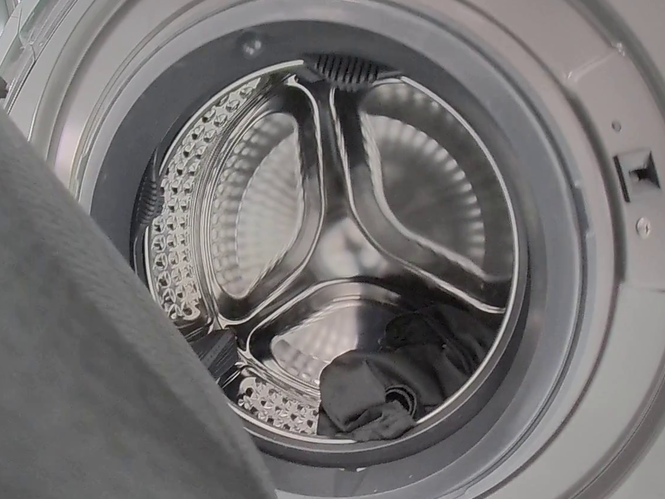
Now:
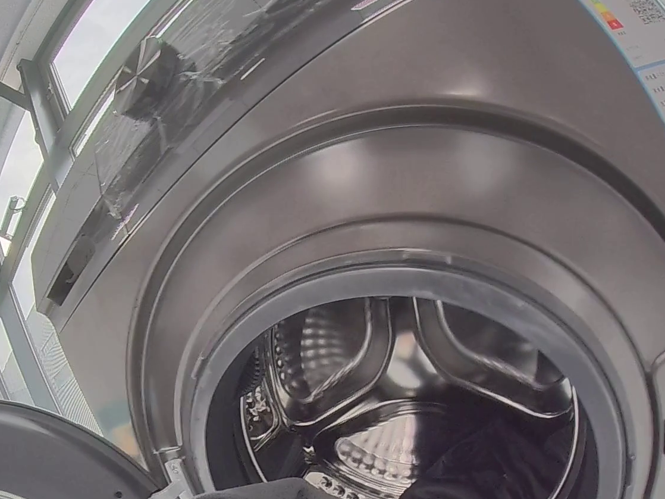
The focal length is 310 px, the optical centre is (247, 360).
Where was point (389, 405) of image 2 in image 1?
[323, 289]
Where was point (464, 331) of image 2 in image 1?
[398, 201]
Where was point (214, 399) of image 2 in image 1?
[95, 204]
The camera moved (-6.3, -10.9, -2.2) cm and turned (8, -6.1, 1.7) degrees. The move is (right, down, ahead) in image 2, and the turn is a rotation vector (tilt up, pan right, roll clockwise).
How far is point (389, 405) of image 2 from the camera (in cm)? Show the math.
Match in image 1: (323, 289)
Lens distortion: too large to triangulate
Depth ≈ 45.5 cm
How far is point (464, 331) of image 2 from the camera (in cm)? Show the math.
Match in image 1: (398, 201)
Lens distortion: too large to triangulate
Depth ≈ 36.0 cm
